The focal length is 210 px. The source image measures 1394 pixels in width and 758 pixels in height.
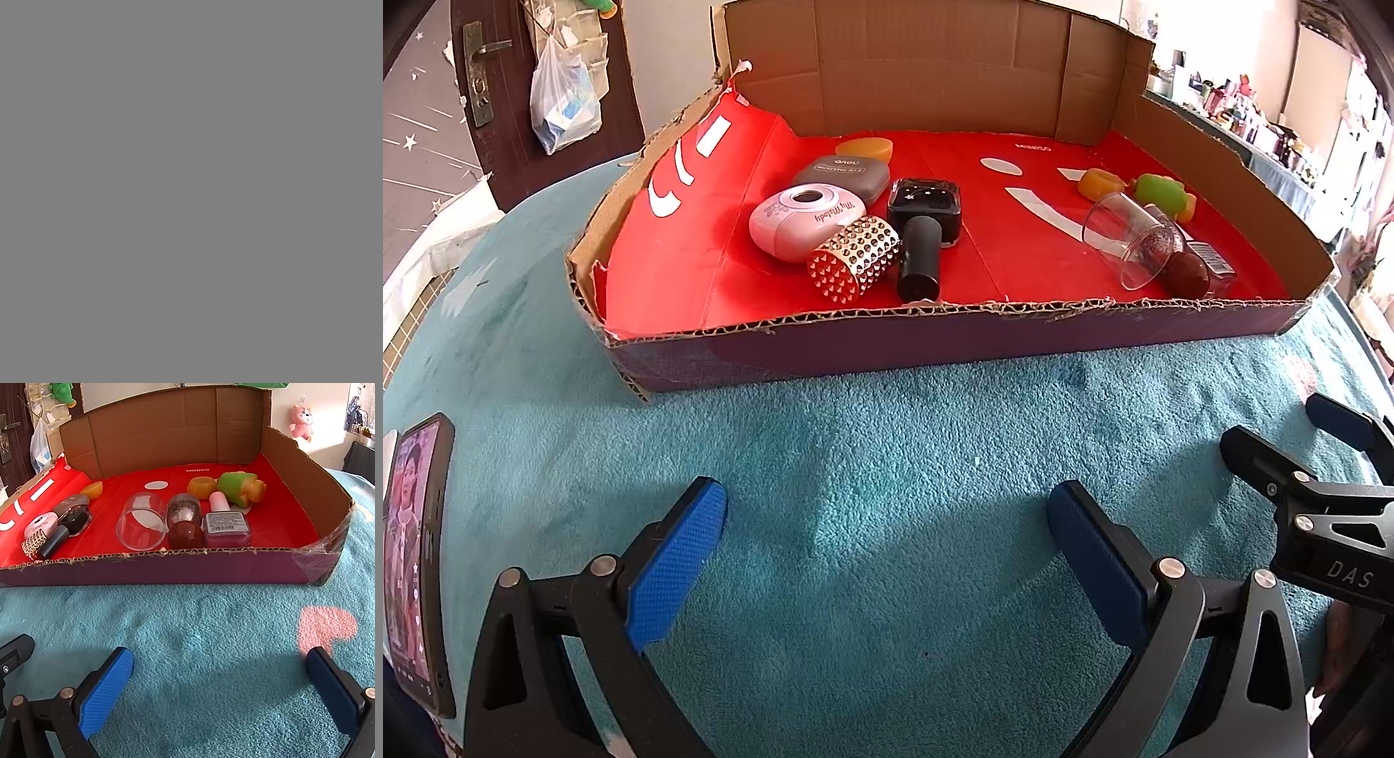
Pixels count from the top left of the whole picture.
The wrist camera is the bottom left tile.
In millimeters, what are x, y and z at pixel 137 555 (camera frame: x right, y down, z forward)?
(-27, -8, 108)

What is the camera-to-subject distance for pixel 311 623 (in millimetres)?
111

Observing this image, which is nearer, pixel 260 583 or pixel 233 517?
pixel 260 583

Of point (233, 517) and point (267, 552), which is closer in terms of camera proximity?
point (267, 552)

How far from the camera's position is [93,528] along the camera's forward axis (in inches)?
8.20

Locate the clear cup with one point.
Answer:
[142, 522]

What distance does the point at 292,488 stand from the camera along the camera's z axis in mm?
169

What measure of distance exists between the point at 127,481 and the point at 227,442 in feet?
0.545

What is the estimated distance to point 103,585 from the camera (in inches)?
6.05

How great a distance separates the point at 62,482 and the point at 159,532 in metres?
0.256

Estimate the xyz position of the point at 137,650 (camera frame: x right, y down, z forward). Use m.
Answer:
(-0.030, 0.046, 0.115)

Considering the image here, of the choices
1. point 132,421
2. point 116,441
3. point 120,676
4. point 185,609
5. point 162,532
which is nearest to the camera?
point 120,676

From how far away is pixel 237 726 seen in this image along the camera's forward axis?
0.255ft

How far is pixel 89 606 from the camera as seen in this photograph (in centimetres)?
14.2

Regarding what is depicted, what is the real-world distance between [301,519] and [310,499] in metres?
0.020

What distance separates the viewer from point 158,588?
14.5cm

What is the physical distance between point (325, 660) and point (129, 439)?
0.377 m

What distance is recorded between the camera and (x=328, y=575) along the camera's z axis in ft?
0.383
